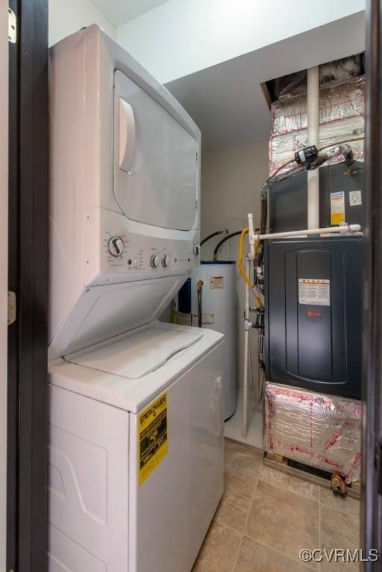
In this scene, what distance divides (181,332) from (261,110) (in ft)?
6.24

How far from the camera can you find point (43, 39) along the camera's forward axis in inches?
35.1

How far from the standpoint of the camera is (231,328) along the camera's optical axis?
7.97 feet

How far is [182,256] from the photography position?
54.9 inches

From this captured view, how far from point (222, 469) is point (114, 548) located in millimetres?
922

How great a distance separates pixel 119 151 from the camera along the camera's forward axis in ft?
3.01

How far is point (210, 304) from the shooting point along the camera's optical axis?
230 centimetres

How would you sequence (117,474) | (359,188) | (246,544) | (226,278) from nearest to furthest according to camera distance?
(117,474), (246,544), (359,188), (226,278)

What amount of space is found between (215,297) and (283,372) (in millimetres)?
858

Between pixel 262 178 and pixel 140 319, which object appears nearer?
pixel 140 319

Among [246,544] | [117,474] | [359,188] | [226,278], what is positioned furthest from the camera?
[226,278]

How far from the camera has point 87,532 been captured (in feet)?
2.81

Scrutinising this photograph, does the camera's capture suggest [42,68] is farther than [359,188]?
No

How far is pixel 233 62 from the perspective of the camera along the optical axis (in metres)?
1.47

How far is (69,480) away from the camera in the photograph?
923 millimetres

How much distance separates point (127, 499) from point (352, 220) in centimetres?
188

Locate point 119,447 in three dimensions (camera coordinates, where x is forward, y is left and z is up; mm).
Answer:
(786, 224, -508)

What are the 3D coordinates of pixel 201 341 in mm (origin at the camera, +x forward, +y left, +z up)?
(1380, -60, -307)

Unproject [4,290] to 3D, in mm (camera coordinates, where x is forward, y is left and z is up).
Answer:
(798, 595, -15)

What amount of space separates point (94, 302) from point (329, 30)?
5.81 ft

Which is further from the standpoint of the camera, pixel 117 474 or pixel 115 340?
pixel 115 340

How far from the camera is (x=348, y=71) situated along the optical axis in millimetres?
1678

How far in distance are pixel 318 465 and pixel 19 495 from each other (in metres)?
1.73
